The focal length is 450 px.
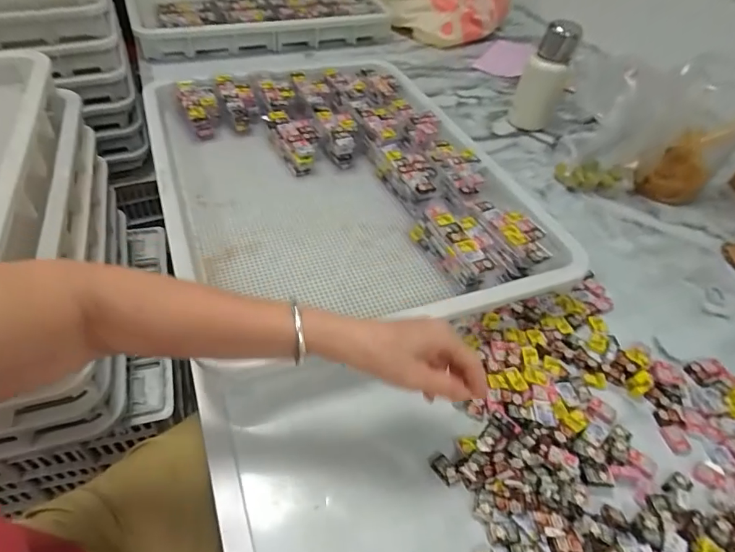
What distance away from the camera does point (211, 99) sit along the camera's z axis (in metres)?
0.728

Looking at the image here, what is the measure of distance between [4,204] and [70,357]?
23.5 centimetres

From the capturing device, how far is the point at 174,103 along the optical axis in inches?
29.08

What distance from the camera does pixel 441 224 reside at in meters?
0.581

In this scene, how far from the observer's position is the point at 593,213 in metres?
0.759

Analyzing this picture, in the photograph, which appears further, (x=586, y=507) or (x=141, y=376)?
(x=141, y=376)

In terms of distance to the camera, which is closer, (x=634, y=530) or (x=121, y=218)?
(x=634, y=530)

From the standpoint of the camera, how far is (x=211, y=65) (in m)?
0.985

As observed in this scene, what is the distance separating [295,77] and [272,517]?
28.05 inches

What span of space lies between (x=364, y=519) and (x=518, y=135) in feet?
2.524

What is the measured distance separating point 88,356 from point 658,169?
33.25 inches

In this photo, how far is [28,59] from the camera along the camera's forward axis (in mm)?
608

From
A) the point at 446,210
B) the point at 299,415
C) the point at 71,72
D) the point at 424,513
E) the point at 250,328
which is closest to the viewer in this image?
the point at 250,328

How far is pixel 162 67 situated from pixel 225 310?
0.875 metres

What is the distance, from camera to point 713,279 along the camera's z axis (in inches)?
26.82

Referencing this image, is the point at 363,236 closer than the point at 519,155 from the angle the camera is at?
Yes

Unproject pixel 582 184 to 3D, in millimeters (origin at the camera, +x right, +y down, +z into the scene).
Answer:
(350, -150, 781)

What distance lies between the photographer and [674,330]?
61.0 cm

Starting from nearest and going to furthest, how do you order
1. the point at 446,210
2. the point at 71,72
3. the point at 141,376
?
the point at 446,210 < the point at 141,376 < the point at 71,72

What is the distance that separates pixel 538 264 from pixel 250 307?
1.219 ft

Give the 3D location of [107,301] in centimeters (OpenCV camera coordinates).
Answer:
(-18.5, 1.8, 29.9)

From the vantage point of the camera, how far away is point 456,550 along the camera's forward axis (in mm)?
397

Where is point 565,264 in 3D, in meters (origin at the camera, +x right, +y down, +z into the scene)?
(0.235, -0.014, 0.568)
